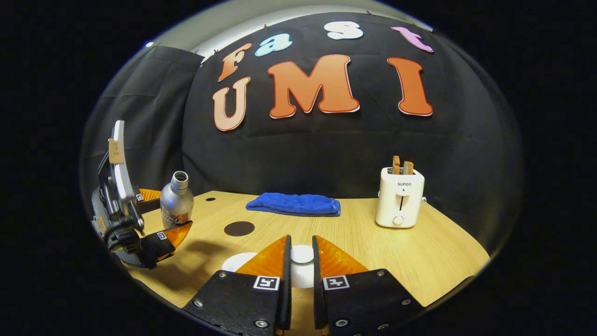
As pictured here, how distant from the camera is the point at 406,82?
33.1cm

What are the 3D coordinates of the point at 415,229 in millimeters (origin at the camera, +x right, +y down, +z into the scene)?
(298, 169, 271)

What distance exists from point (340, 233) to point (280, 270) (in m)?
0.305

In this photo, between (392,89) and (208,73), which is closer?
(392,89)

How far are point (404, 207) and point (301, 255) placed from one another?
302 mm

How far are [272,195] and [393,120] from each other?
0.578 metres

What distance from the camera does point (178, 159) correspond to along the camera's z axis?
0.754m

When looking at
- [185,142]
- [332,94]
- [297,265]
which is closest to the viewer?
[297,265]

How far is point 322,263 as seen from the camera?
3.67 inches

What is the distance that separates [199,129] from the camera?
0.797m

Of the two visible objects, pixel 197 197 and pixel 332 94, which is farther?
pixel 197 197

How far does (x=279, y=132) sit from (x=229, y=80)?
561 millimetres

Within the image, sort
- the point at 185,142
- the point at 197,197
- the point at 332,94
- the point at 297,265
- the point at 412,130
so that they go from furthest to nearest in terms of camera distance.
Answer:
the point at 185,142, the point at 197,197, the point at 332,94, the point at 412,130, the point at 297,265

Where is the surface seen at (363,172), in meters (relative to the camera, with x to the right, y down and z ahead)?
(0.239, 0.002, 0.523)

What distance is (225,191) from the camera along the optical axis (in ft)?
2.567

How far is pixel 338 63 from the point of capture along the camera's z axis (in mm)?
424

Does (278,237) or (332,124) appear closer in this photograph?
(278,237)

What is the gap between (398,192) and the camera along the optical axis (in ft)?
0.948

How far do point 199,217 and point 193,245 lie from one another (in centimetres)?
20.2

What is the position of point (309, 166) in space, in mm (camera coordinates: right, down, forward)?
(40, -25, 598)

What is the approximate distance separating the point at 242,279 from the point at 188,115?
1.226 m

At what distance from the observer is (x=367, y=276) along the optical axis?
0.061 m

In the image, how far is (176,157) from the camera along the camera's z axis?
734 millimetres
